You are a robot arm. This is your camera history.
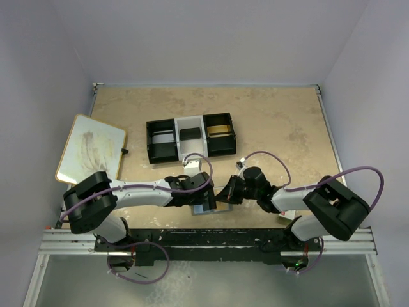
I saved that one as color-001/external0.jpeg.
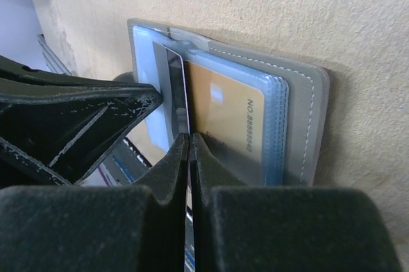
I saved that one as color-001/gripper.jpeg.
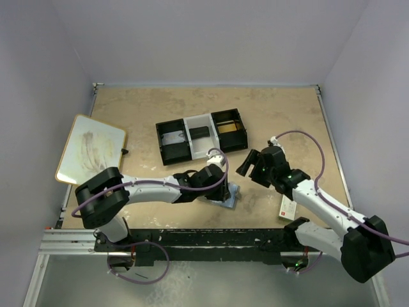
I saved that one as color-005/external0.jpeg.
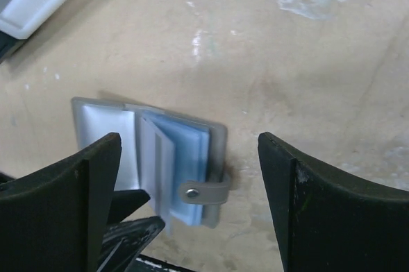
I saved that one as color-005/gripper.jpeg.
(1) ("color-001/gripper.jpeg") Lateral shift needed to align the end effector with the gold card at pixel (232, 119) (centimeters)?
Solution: It comes to 2.0cm right.
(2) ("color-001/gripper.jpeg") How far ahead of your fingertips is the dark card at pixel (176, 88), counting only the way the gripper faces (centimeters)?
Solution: 2.7cm ahead.
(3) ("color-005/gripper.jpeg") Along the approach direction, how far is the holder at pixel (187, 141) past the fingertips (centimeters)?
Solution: 3.8cm ahead.
